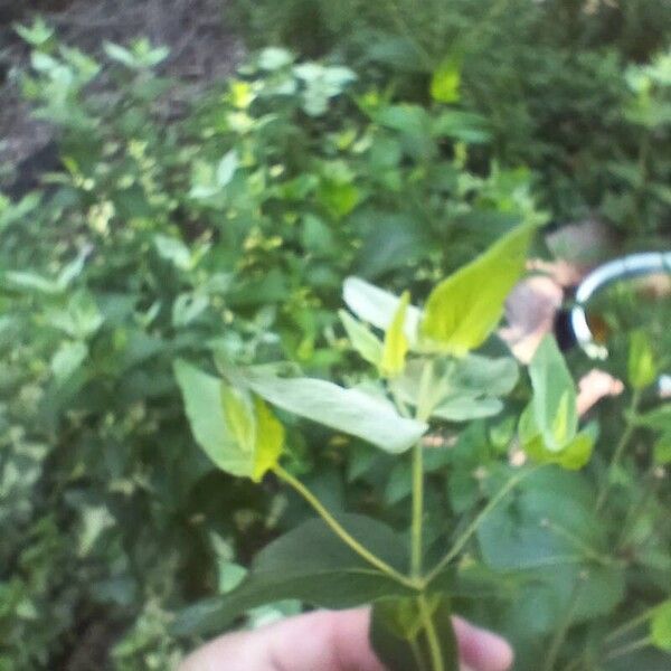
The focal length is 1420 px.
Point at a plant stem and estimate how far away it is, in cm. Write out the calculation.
Location: (419, 478)
Opposite edges: (415, 578), (424, 364)
Size in the image = sqrt((424 - 415)^2 + (578 - 364)^2) = 214 px
True size: about 5.3 cm
Depth = focal length * true size / size in the image = 1420 * 5.3 / 214 = 35.2 cm
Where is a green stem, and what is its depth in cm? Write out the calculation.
Location: (342, 530)
Opposite edges: (274, 468), (416, 588)
Size in the image = sqrt((416 - 274)^2 + (588 - 468)^2) = 186 px
True size: about 4.7 cm
Depth = focal length * true size / size in the image = 1420 * 4.7 / 186 = 35.9 cm
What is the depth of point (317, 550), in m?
0.37
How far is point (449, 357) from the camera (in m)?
0.34
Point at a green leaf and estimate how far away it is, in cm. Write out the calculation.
Location: (306, 573)
Opposite edges: (179, 617), (403, 544)
Size in the image = sqrt((403 - 179)^2 + (617 - 544)^2) = 236 px
True size: about 6.0 cm
Depth = focal length * true size / size in the image = 1420 * 6.0 / 236 = 36.1 cm
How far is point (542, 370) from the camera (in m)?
0.39
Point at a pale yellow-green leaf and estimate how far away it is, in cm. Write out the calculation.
Location: (474, 296)
Opposite edges: (432, 348), (532, 226)
Size in the image = sqrt((532 - 432)^2 + (348 - 226)^2) = 158 px
True size: about 3.5 cm
Depth = focal length * true size / size in the image = 1420 * 3.5 / 158 = 31.5 cm
